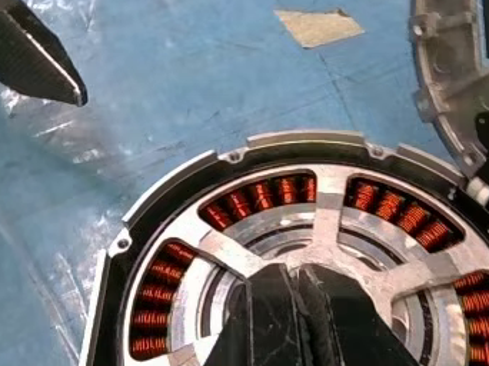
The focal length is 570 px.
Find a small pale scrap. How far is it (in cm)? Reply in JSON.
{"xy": [313, 29], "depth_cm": 21.5}
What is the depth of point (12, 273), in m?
0.170
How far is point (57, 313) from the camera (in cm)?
15.9
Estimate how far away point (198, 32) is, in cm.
22.2
